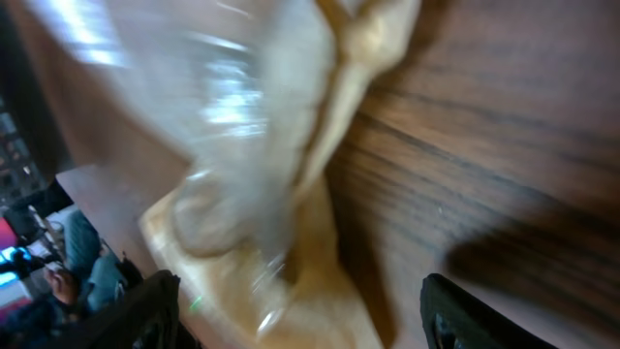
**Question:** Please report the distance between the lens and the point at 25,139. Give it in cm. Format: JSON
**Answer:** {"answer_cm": 42.5}

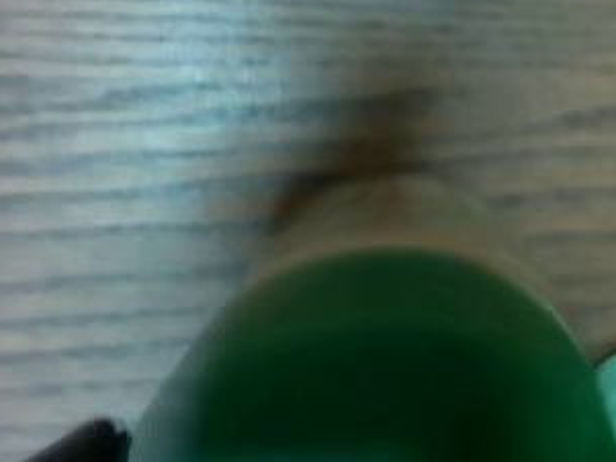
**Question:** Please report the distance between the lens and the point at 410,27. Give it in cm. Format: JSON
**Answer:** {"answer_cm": 14.7}

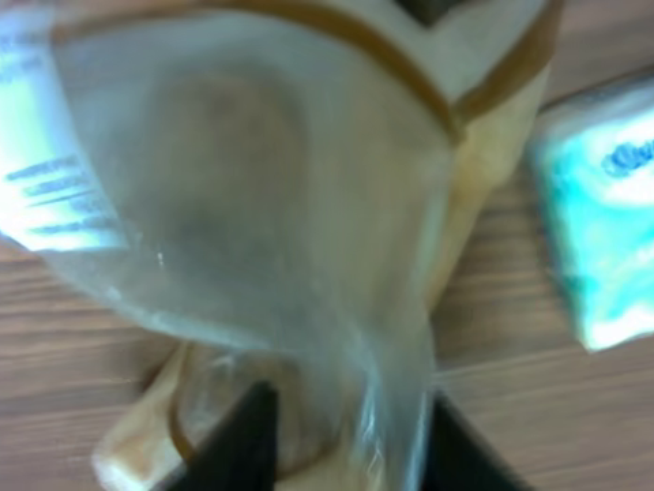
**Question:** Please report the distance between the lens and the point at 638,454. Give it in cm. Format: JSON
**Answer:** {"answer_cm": 20.9}

